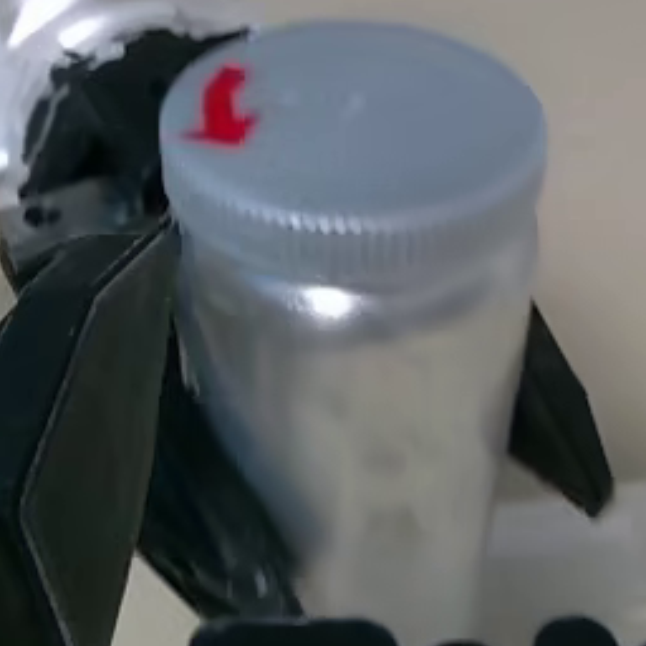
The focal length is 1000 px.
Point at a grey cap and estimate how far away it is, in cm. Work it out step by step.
Position in the image: (359, 155)
Opposite edges: (162, 153), (543, 153)
Apparent size = 543 − 162 = 381 px
Real size ≈ 4.7 cm
Depth = focal length × real size / apparent size = 1000 × 4.7 / 381 = 12.3 cm
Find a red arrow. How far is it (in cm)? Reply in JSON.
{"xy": [225, 129], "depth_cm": 12.4}
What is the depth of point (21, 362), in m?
0.087
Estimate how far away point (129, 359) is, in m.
0.103
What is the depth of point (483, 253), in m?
0.119
